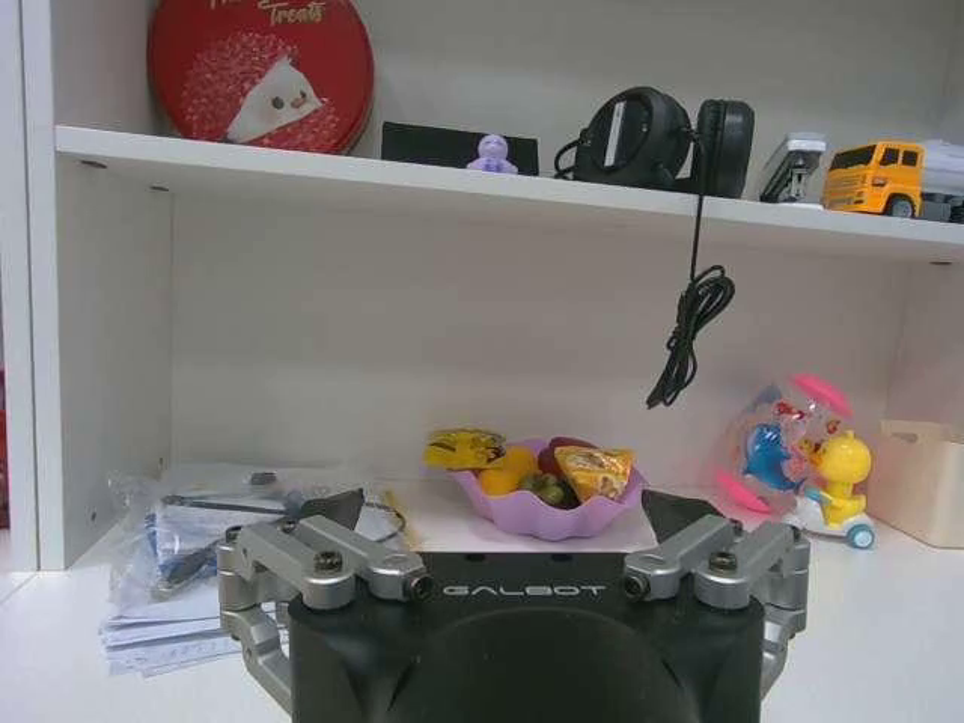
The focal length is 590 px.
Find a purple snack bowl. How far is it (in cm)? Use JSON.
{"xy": [517, 512], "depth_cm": 57.5}
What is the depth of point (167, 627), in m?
0.39
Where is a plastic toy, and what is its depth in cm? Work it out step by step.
Position in the image: (832, 511)
Edge pixels: (827, 534), (861, 442)
Span in the image = √((861 - 827)² + (534 - 442)²) = 98 px
Actual span ≈ 10.7 cm
Distance from the camera = focal length × actual span / span in the image = 590 × 10.7 / 98 = 64.4 cm
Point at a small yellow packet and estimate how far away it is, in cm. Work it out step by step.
Position in the image: (594, 470)
Edge pixels: (564, 472), (628, 476)
Span in the image = √((628 - 564)² + (476 - 472)²) = 64 px
Actual span ≈ 6.6 cm
Distance from the camera = focal length × actual span / span in the image = 590 × 6.6 / 64 = 60.8 cm
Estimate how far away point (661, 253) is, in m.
0.74
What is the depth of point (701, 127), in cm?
52.4
